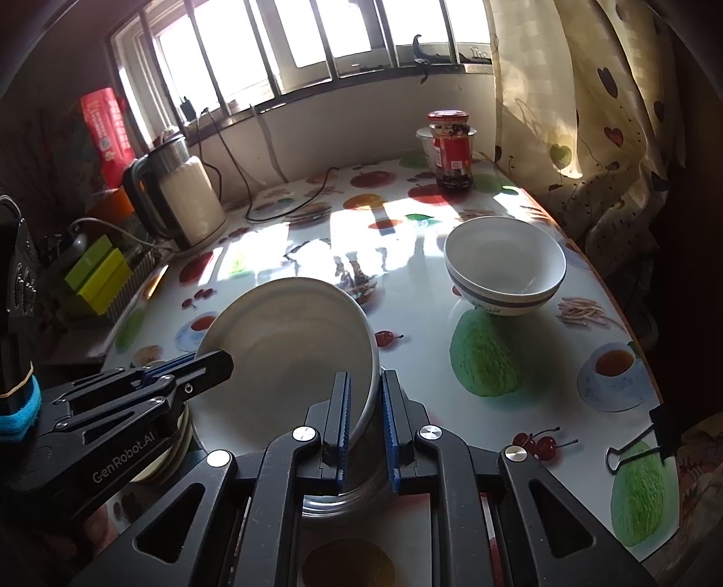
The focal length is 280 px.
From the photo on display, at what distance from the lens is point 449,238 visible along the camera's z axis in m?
0.238

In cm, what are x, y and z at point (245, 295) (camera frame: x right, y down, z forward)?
(-7.0, -0.7, 15.9)

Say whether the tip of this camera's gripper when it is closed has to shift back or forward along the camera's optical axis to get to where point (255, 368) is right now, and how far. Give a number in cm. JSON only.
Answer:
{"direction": "forward", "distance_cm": 3.5}

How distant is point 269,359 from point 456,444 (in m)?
0.128

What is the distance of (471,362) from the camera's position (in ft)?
0.711

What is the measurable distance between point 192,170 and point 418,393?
544 millimetres

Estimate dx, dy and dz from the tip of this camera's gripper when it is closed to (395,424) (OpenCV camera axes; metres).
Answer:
(0.010, 0.002, -0.046)

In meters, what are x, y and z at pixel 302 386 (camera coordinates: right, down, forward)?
(-0.035, 0.047, 0.158)

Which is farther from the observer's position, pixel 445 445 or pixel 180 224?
pixel 180 224

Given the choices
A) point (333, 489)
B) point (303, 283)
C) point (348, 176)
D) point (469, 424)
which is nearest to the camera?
point (333, 489)

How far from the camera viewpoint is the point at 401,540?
0.135m

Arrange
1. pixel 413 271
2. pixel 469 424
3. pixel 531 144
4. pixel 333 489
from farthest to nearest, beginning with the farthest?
pixel 531 144, pixel 413 271, pixel 469 424, pixel 333 489

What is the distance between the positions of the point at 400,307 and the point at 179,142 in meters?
0.519

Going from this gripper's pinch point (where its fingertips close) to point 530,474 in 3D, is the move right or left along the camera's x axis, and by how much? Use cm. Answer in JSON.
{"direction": "right", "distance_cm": 4.4}

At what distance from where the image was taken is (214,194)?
1.628 feet

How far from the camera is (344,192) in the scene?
50.6cm

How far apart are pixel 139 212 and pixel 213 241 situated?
179 mm

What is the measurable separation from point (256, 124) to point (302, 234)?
0.378m

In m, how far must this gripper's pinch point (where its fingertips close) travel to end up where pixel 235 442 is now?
0.083

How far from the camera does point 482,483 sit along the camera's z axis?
6.1 cm

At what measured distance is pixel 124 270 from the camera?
470 millimetres

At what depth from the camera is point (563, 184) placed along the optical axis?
1.324 ft

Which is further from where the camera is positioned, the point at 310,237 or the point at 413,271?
the point at 310,237

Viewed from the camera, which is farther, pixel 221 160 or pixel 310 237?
pixel 221 160

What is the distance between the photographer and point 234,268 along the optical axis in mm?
402

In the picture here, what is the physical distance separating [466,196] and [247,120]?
0.534 m

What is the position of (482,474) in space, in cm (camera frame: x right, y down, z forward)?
(3.4, 4.6, 6.1)
